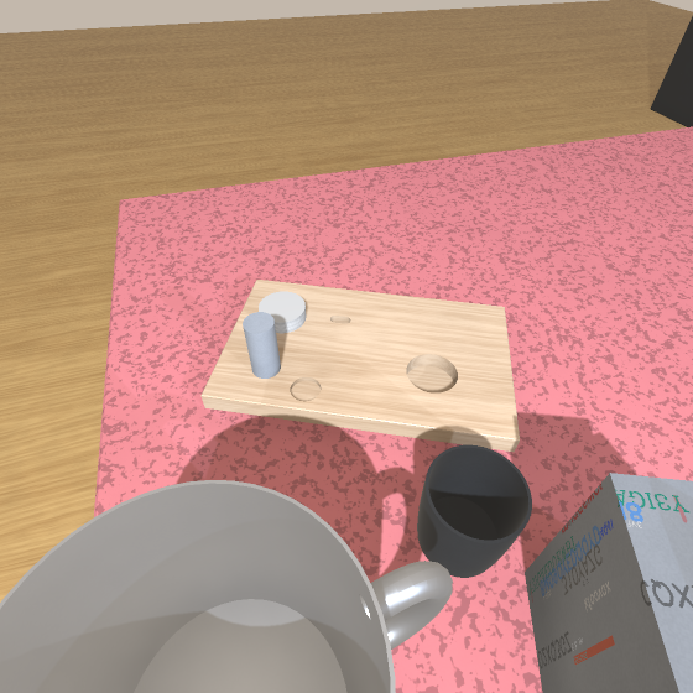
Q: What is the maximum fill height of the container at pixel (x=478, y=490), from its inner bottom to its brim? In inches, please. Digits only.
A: 1.7
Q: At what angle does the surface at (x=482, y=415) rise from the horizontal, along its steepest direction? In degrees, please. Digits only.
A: 0
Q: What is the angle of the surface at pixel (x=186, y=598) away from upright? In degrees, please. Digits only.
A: 9
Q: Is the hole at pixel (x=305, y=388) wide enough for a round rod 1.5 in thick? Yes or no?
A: no
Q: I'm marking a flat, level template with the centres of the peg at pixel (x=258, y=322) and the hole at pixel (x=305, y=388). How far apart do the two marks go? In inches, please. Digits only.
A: 1.1
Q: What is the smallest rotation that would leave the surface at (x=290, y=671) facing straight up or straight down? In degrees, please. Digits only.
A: 0
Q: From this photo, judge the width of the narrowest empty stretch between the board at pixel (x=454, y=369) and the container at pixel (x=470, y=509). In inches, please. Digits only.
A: 1.2
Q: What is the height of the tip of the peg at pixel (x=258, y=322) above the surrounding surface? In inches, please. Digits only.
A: 1.4
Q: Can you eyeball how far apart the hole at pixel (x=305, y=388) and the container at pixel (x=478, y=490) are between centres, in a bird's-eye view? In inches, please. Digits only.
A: 4.3
